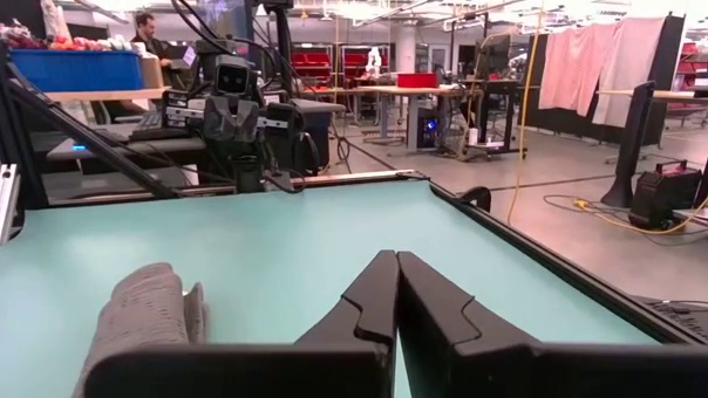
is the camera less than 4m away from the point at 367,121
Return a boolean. false
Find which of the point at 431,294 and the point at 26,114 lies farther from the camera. point at 26,114
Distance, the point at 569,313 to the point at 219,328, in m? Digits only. 0.334
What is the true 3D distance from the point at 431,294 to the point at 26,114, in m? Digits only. 0.756
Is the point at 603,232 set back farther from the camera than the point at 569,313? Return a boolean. true
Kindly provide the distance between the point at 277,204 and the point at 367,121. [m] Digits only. 4.170
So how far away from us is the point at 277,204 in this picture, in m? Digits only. 0.668
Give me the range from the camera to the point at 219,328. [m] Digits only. 0.357
